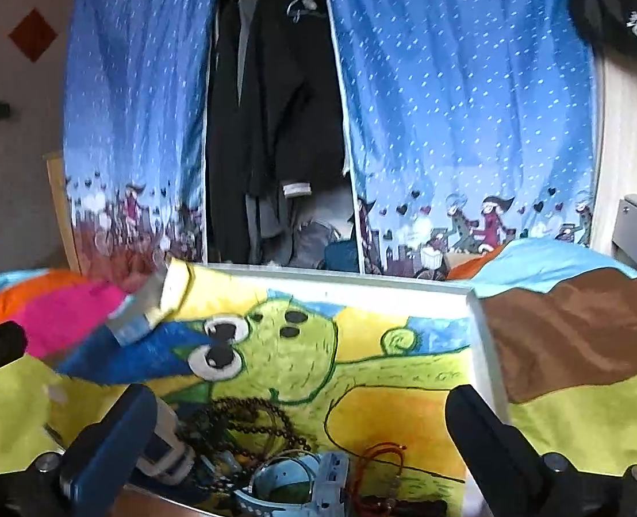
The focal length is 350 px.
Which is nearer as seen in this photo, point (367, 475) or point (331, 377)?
point (367, 475)

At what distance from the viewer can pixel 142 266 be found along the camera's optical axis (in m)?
1.121

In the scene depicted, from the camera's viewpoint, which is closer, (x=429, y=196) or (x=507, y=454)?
(x=507, y=454)

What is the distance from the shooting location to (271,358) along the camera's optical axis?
0.314 m

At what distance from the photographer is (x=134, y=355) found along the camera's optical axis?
310 millimetres

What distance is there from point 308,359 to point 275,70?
77.7cm

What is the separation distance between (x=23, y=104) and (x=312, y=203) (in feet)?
6.685

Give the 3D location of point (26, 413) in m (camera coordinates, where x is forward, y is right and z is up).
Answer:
(0.255, -0.315, -0.160)

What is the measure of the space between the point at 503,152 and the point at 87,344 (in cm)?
87.0

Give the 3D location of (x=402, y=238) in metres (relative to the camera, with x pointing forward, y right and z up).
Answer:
(0.887, 0.215, 0.054)

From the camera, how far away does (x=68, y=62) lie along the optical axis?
34.45 inches

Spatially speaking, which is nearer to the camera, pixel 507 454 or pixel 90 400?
pixel 507 454

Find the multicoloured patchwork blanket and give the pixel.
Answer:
(595,393)

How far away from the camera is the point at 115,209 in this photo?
41.44 inches

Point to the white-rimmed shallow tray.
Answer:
(483,347)

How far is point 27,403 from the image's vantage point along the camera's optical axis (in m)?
0.269

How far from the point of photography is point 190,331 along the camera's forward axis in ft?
1.134

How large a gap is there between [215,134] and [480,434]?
95.8 centimetres

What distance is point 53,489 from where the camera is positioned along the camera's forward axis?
4.9 centimetres
